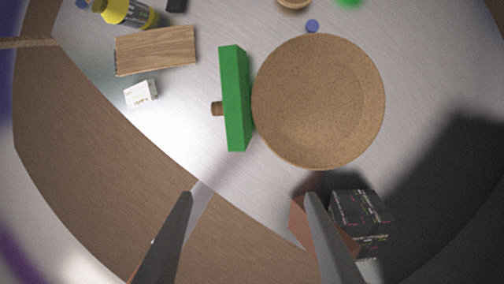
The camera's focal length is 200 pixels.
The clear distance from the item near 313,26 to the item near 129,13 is 29 centimetres.
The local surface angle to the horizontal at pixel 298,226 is 61°.
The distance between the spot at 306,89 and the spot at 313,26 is 11 centimetres.
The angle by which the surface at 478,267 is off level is 90°.
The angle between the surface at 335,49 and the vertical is 60°.
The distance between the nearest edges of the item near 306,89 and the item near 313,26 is 1 centimetre.
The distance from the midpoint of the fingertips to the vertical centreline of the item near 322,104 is 9 centimetres.
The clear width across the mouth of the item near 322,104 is 23 centimetres.
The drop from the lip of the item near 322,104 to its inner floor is 2 centimetres.
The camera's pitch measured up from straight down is 20°.
